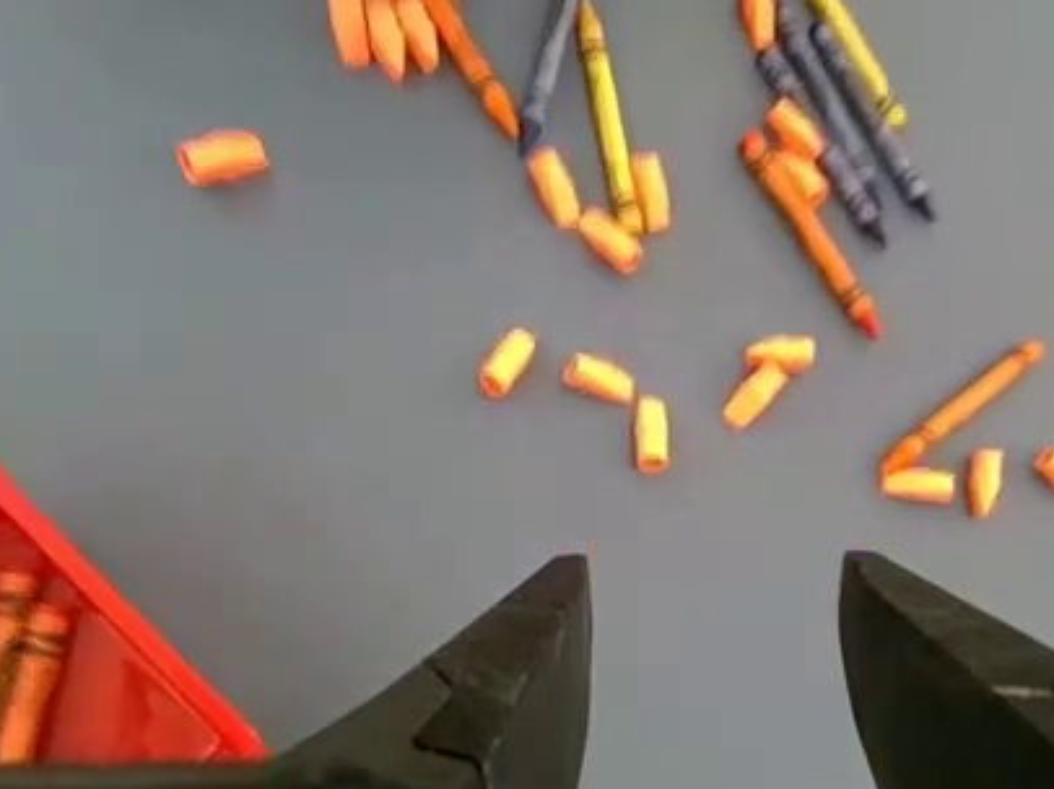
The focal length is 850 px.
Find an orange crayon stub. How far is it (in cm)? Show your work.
Pixel: (219, 157)
Opposite edges: (180, 171), (264, 143)
Size in pixels = sqrt((264 - 180)^2 + (171 - 143)^2) = 89 px
Actual size: about 2.7 cm
Depth = focal length * actual size / size in pixels = 850 * 2.7 / 89 = 25.8 cm
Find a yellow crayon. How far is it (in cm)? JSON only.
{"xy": [595, 53], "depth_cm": 30.6}
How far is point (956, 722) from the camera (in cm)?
7.6
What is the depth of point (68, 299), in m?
0.25
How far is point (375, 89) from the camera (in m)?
0.29
